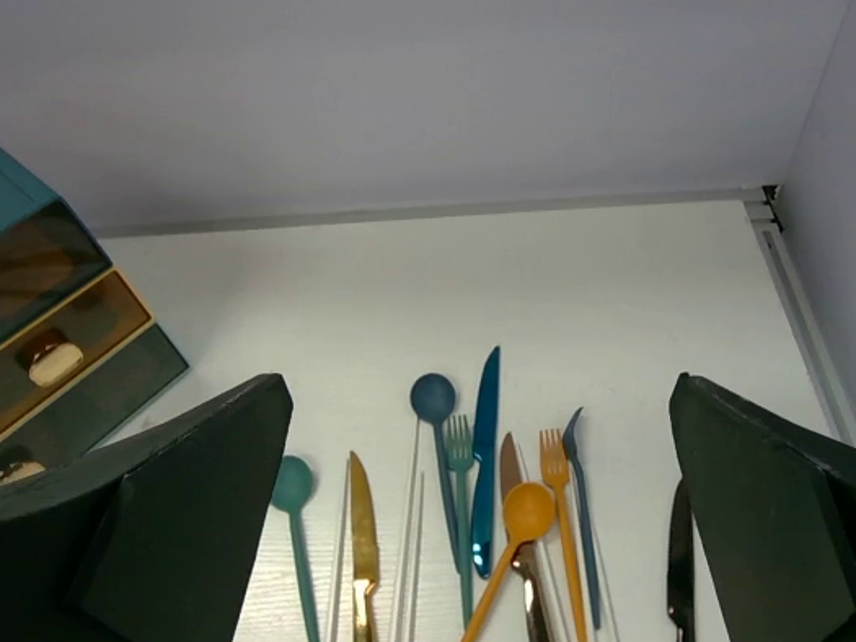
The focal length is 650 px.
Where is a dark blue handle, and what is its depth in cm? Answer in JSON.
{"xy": [486, 476], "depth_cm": 54.1}
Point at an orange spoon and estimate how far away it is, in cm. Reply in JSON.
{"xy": [530, 504], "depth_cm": 50.6}
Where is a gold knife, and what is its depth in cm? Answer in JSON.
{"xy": [362, 517], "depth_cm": 52.9}
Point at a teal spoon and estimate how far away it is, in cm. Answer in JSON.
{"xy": [294, 484], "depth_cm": 54.0}
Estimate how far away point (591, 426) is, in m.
0.566
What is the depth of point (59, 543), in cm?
7.0
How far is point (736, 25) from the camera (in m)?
0.600
